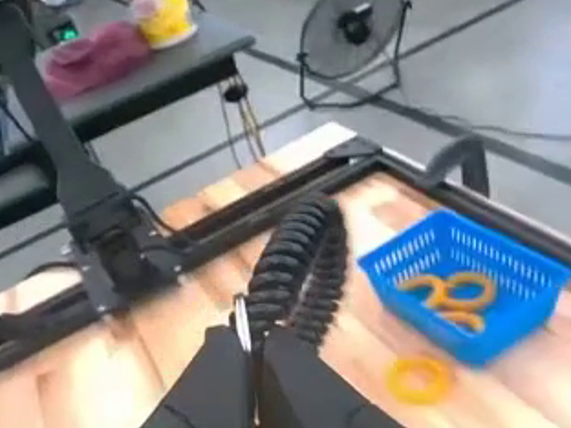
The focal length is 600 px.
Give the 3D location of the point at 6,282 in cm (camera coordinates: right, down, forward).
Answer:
(-124.7, 30.4, 248.3)

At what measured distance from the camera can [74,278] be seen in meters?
0.82

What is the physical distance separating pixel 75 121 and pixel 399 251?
0.61m

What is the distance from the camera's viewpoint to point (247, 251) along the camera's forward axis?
2.536ft

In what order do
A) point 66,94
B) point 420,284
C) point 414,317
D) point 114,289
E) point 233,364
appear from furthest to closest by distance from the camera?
1. point 66,94
2. point 114,289
3. point 420,284
4. point 414,317
5. point 233,364

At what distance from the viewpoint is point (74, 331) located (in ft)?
2.36

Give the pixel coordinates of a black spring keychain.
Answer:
(299, 275)

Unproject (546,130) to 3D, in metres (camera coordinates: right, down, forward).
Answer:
(0.954, -0.304, 2.415)

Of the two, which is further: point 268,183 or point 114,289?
point 268,183

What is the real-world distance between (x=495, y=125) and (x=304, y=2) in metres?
2.63

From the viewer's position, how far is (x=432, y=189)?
2.490ft

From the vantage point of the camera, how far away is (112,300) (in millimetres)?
721

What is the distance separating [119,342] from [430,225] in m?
0.37

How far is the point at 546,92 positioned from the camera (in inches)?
104.73

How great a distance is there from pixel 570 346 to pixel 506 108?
2.26 meters

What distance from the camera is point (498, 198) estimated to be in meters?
2.15

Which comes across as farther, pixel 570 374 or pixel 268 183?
pixel 268 183

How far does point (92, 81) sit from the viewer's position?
1.04 meters
